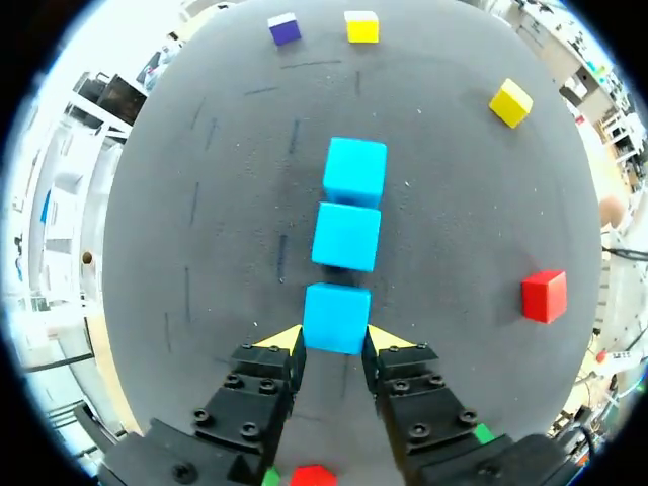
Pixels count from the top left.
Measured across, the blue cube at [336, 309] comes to 3 cm.
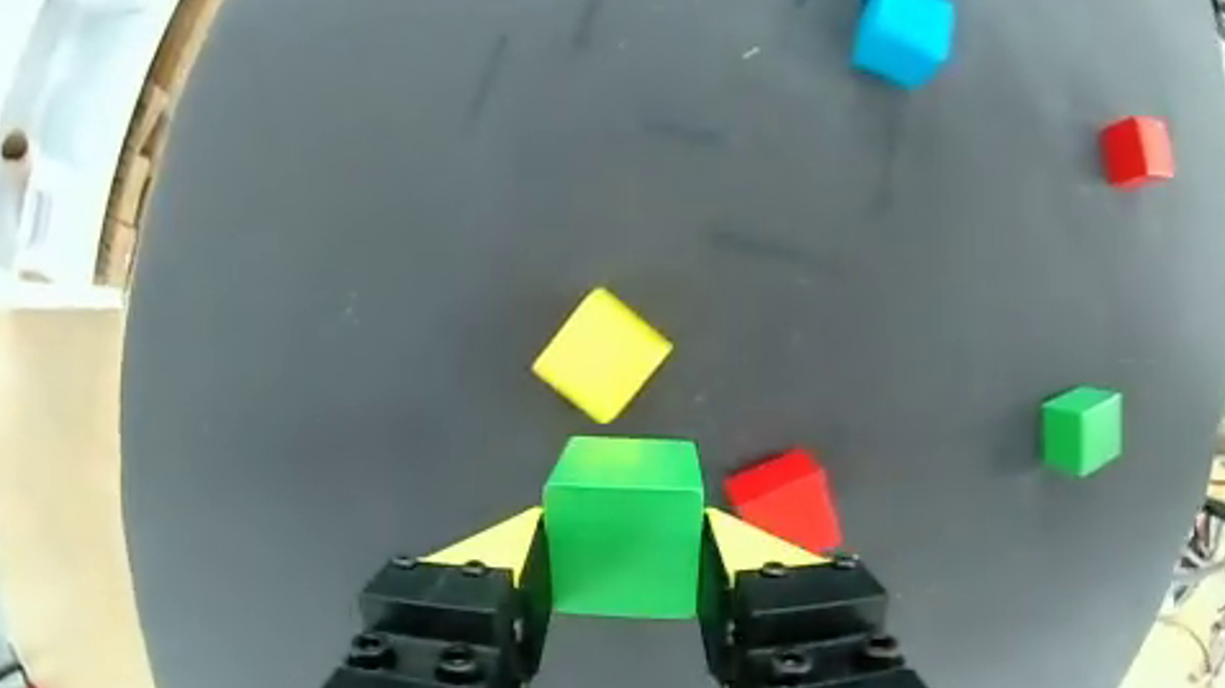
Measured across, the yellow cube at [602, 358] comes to 3 cm.
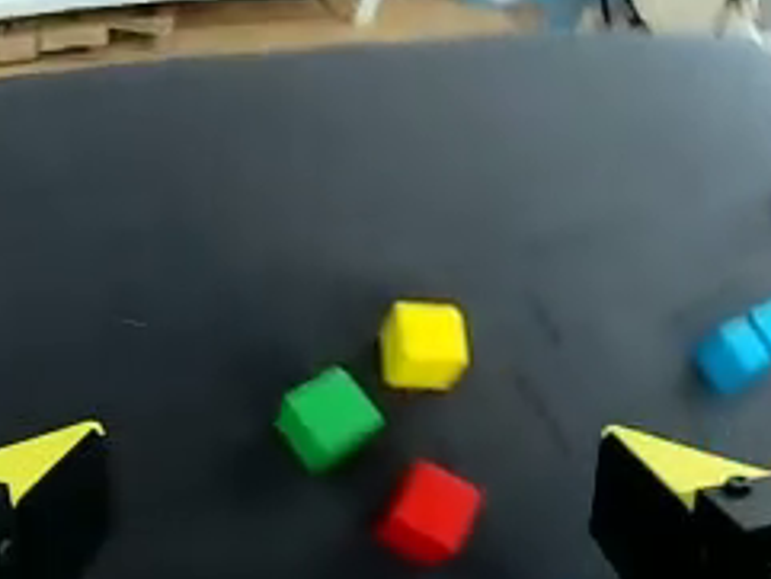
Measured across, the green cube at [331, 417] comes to 4 cm.
